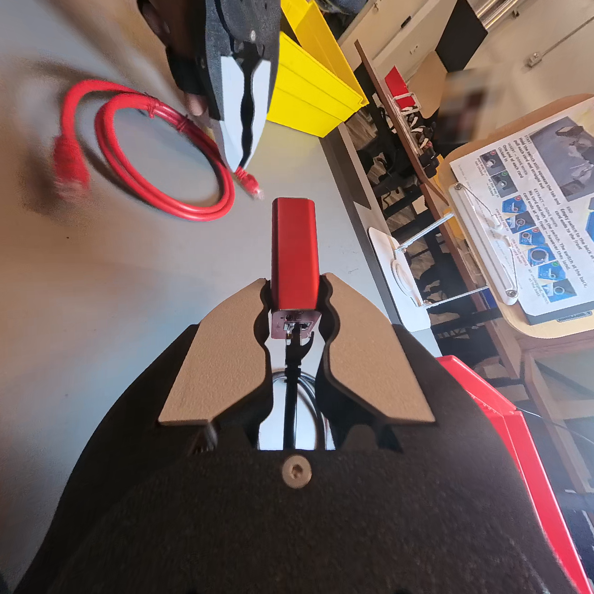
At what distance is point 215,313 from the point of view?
100 mm

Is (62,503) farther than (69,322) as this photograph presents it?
No

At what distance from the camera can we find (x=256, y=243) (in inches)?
10.42

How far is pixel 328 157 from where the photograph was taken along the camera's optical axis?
1.657 feet

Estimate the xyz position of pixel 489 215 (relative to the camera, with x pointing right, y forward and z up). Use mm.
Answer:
(310, 402, 131)

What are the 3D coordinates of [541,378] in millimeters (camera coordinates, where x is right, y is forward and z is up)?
(1522, 1553, -510)

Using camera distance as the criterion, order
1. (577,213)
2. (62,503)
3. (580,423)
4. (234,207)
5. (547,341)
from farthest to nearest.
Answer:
(547,341), (580,423), (577,213), (234,207), (62,503)

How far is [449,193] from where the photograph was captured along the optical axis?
1.407 feet

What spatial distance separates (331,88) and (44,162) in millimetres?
378

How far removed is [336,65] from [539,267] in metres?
0.49

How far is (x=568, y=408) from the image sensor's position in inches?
69.50

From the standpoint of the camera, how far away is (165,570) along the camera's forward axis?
3.8 cm

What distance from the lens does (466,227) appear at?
0.41 meters

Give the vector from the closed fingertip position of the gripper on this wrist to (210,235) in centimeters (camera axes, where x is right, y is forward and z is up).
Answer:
(-7.8, 8.1, 4.7)

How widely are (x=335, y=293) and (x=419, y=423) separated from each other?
6.1 centimetres

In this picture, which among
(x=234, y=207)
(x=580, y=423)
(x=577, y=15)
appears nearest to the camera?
(x=234, y=207)

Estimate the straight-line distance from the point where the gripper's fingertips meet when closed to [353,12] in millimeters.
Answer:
181

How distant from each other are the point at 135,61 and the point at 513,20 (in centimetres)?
577.6

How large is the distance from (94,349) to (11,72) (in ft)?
0.62

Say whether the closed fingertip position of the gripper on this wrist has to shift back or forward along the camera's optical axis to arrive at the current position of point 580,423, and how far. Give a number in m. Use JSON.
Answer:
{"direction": "forward", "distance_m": 1.512}

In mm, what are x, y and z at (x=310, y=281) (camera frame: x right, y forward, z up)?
(6, 117, 7)

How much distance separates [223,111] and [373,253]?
1.170 ft

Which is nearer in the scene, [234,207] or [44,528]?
[44,528]

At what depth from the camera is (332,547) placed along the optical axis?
0.04 m

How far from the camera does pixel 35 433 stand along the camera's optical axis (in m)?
0.11

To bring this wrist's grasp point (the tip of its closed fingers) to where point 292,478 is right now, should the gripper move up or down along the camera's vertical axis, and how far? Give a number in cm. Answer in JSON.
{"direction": "down", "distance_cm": 4.6}

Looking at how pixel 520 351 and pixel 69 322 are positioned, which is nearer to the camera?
pixel 69 322
